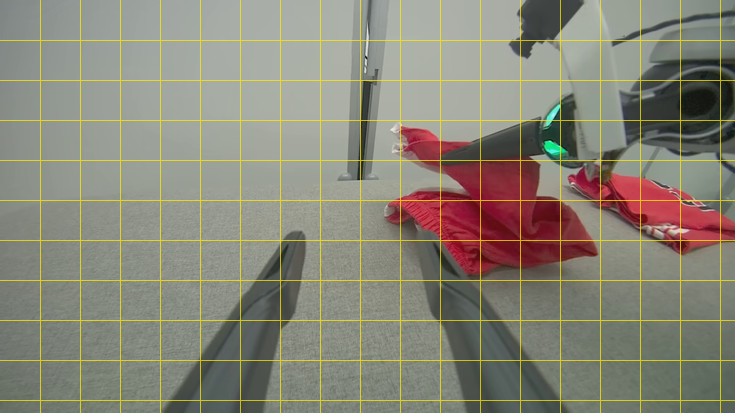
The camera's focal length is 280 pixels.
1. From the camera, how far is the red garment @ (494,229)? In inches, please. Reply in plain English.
The camera sees the red garment @ (494,229) at a depth of 10.3 inches.
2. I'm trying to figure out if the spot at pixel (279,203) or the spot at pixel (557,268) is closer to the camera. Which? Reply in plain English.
For the spot at pixel (279,203) versus the spot at pixel (557,268), closer to the camera is the spot at pixel (557,268).
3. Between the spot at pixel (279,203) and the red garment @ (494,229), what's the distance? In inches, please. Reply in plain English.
The estimated distance from the red garment @ (494,229) to the spot at pixel (279,203) is 10.0 inches.
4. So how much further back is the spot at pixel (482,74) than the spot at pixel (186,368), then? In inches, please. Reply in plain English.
The distance from the camera to the spot at pixel (482,74) minus the distance to the spot at pixel (186,368) comes out to 20.9 inches.
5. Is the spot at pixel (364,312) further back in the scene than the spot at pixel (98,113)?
no
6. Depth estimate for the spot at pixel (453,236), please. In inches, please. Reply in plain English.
Judging by eye, the spot at pixel (453,236) is 10.2 inches from the camera.
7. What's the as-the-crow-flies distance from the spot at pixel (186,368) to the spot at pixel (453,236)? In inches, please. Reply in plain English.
The segment joining the spot at pixel (186,368) and the spot at pixel (453,236) has a length of 8.9 inches.
